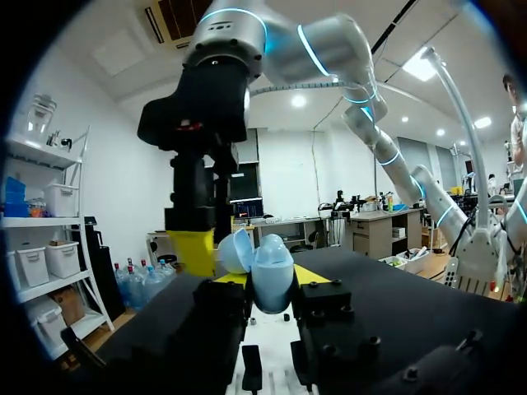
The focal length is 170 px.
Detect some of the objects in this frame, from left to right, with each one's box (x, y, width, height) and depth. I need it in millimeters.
plastic water bottle: [138, 259, 10, 21]; 1312 mm
plastic water bottle: [143, 266, 22, 36]; 1185 mm
plastic water bottle: [160, 259, 16, 27]; 1445 mm
computer monitor: [230, 198, 34, 21]; 2696 mm
white storage bin: [380, 256, 27, 15]; 1364 mm

